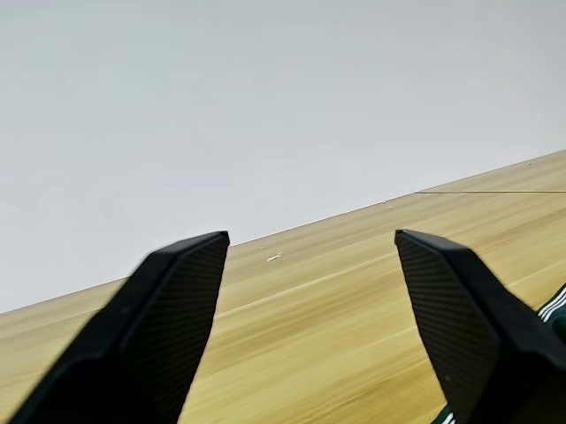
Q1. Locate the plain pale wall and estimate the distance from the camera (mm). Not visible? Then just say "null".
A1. <266, 88>, 529 mm

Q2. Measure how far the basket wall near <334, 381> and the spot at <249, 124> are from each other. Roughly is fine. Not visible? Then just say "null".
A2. null

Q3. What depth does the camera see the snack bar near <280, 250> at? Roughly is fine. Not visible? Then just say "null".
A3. null

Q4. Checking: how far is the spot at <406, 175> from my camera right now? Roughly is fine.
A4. About 676 mm.

